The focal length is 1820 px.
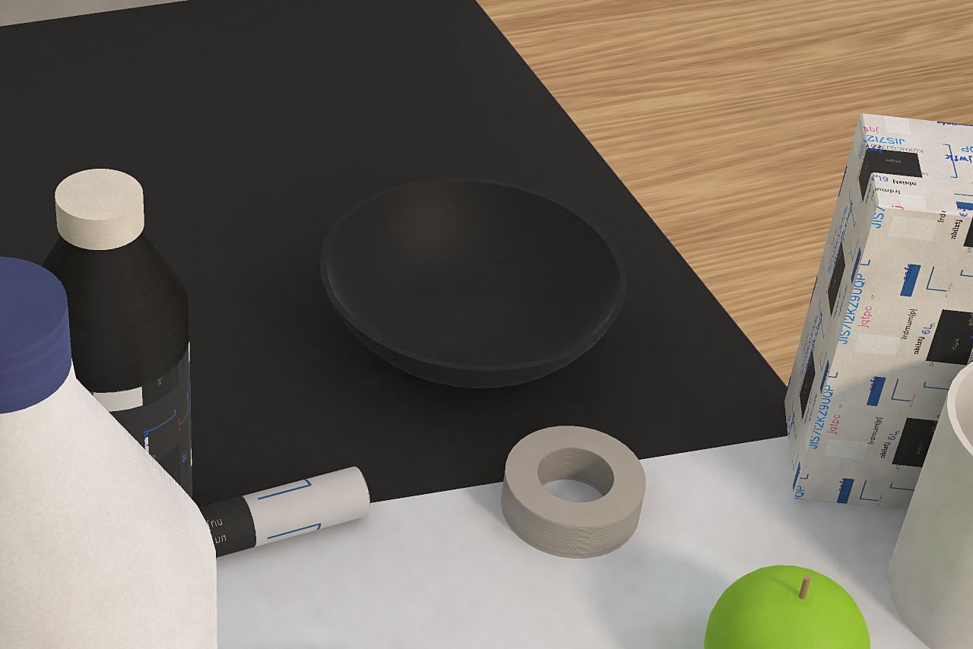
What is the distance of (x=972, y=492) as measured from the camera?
674 mm

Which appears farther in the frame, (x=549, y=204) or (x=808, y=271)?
(x=808, y=271)

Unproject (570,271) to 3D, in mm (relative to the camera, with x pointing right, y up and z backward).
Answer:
(40, 25, -858)

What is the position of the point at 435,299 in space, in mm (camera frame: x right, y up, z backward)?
(-24, 12, -856)

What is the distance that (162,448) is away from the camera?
2.244 ft

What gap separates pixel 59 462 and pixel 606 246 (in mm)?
498

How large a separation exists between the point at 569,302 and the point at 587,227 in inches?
1.43

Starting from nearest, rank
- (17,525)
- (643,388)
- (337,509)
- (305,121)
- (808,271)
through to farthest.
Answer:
(17,525) < (337,509) < (643,388) < (305,121) < (808,271)

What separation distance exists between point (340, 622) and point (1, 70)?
421 millimetres

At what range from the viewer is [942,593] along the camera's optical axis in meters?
0.706

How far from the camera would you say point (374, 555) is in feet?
2.412

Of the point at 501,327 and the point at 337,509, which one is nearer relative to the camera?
the point at 337,509

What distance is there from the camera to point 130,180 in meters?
0.640

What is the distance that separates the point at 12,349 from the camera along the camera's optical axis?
350mm

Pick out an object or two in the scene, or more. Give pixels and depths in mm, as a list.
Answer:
- battery (286, 511): 724 mm

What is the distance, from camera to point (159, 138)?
942 mm

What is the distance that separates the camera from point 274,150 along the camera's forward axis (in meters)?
0.943

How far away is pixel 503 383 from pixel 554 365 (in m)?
0.023
